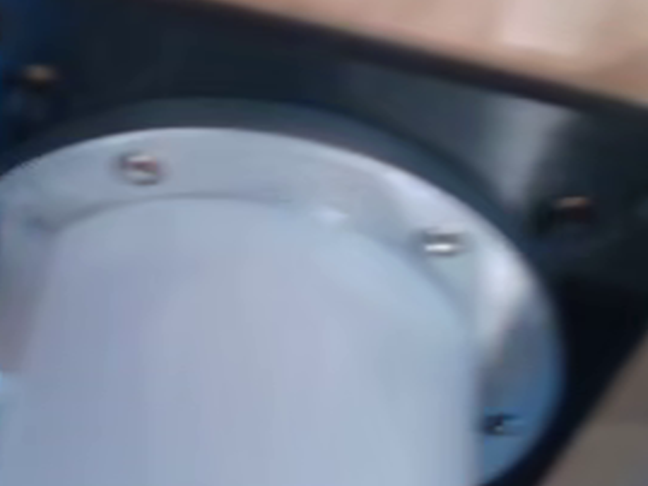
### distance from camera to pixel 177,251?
24.1 centimeters.

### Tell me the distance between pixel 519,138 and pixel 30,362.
8.8 centimeters.

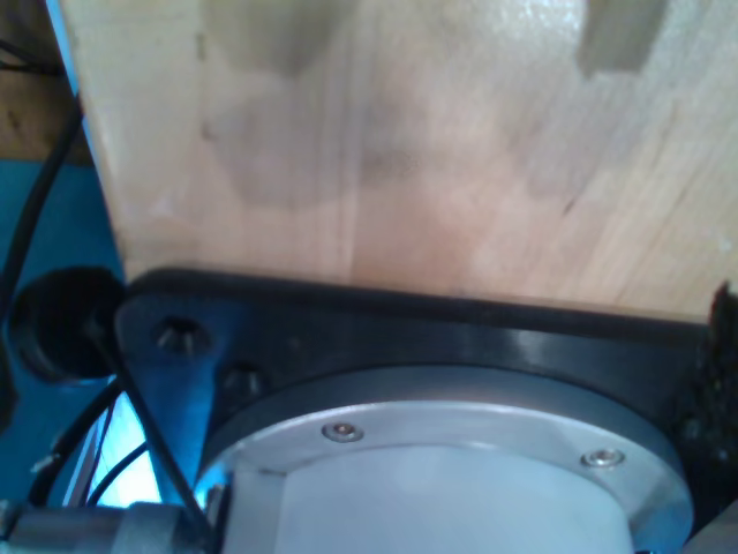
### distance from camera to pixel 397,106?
10.2 centimeters.

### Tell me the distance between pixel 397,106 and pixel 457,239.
2.8 centimeters.

